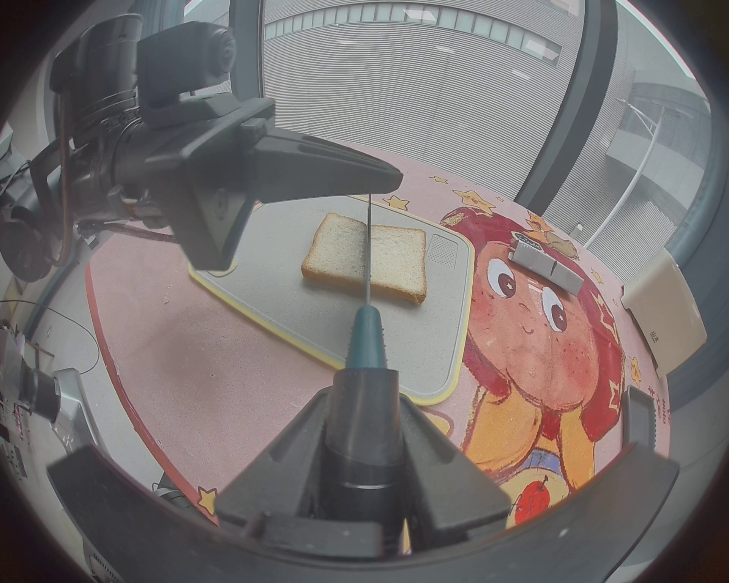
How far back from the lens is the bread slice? 0.163 m.
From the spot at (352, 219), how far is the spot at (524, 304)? 0.203 m.
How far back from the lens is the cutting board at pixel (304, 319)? 0.138 m.
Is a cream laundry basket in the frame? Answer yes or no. No.
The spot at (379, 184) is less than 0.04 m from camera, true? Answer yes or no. No.
